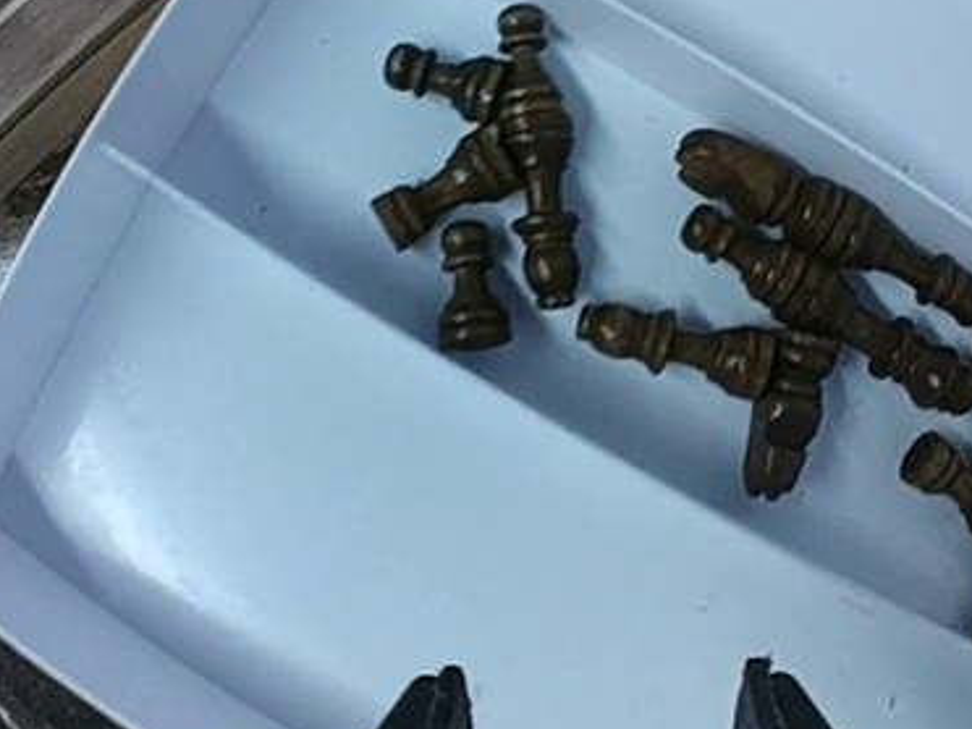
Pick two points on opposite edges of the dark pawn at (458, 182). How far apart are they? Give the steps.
Actual span ≈ 3.1 cm
Edges: (383, 226), (505, 155)
Apparent span = √((505 − 383)² + (226 − 155)²) = 141 px
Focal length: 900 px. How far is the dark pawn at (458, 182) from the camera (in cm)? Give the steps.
Distance = focal length × actual span ÷ apparent span = 900 × 3.1 ÷ 141 = 19.8 cm
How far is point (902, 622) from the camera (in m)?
0.20
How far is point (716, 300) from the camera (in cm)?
20.6
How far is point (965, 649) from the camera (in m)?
0.20
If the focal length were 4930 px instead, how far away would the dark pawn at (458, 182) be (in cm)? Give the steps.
Distance = focal length × actual span ÷ apparent span = 4930 × 3.1 ÷ 141 = 108.4 cm
